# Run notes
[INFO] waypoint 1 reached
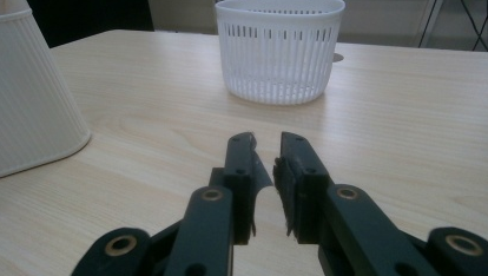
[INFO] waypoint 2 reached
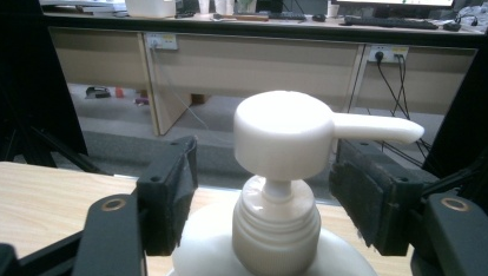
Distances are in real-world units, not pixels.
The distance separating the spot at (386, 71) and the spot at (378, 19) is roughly 343 mm.
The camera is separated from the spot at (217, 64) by 1446 mm.
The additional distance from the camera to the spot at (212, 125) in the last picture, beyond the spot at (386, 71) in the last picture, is 589 mm.
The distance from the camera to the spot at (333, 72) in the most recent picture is 1385 mm.
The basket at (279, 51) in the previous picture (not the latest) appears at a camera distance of 243 mm.
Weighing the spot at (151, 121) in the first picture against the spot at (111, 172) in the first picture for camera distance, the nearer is the spot at (111, 172) in the first picture.
